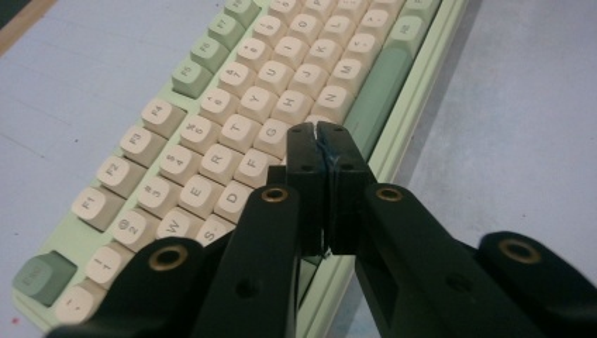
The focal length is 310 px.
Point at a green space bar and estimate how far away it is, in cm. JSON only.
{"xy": [380, 90], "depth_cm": 15.0}
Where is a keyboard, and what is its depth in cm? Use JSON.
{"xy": [293, 61], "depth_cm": 16.9}
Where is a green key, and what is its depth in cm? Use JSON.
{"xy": [42, 278], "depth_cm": 13.6}
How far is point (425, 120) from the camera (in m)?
0.169
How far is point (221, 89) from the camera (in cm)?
16.5
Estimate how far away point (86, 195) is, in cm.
14.9
